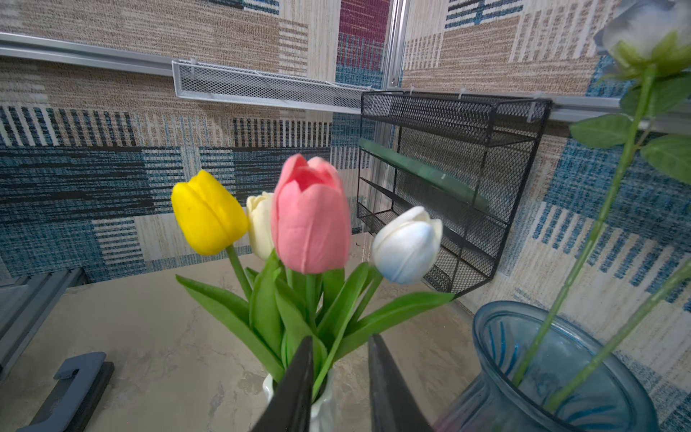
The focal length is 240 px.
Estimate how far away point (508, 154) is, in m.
0.404
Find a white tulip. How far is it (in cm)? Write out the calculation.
Pixel: (406, 243)
Opposite edges: (381, 273), (435, 219)
Size in pixels = √((435 − 381)² + (273 − 219)²) = 76 px
True size ≈ 4.1 cm
Distance from the camera = focal length × true size / size in pixels = 240 × 4.1 / 76 = 12.9 cm
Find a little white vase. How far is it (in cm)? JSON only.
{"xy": [322, 414], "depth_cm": 17.5}
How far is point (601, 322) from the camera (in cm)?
35.2
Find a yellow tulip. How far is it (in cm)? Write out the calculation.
Pixel: (209, 215)
Opposite edges: (190, 180), (226, 246)
Size in pixels = √((226 − 190)² + (246 − 180)²) = 75 px
True size ≈ 3.9 cm
Distance from the camera = focal length × true size / size in pixels = 240 × 3.9 / 75 = 12.5 cm
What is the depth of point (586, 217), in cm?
35.5
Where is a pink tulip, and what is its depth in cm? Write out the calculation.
Pixel: (310, 212)
Opposite edges: (271, 214), (349, 214)
Size in pixels = 349 − 271 = 78 px
True size ≈ 3.1 cm
Distance from the camera = focal length × true size / size in pixels = 240 × 3.1 / 78 = 9.5 cm
